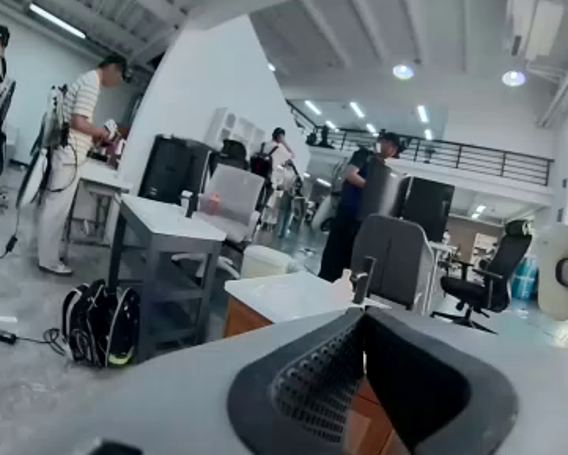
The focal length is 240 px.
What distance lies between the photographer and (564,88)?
199.3cm

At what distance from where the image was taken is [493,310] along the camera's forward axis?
4.459 ft

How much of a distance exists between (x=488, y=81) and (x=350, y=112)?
432.9cm

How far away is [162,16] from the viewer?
2229 mm

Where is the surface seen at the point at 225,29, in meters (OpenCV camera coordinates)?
(-1.091, -2.955, 3.011)

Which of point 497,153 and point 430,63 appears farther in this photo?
point 430,63

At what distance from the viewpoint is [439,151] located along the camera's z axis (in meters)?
5.100

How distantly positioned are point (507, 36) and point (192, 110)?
5.785 m

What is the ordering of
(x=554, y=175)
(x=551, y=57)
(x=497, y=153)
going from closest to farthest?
(x=551, y=57), (x=554, y=175), (x=497, y=153)

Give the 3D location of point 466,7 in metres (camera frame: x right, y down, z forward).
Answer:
(3.358, -4.414, 2.542)

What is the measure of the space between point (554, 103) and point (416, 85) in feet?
12.515

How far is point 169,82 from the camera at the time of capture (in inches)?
95.23

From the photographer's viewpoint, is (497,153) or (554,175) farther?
(497,153)

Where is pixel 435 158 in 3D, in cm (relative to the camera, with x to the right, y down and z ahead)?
(391.7, -178.1, 520.1)

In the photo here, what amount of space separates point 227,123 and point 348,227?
2.862 meters

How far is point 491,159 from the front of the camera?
421.8 centimetres

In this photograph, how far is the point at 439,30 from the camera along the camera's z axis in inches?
143.69

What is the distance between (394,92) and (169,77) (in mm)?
6071

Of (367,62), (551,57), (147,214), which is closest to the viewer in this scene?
(147,214)

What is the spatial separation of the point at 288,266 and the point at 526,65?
20.283 ft

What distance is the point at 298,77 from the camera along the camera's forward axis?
24.840 feet

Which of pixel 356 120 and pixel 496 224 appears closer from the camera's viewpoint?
pixel 496 224

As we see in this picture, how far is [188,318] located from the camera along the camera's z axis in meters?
1.526
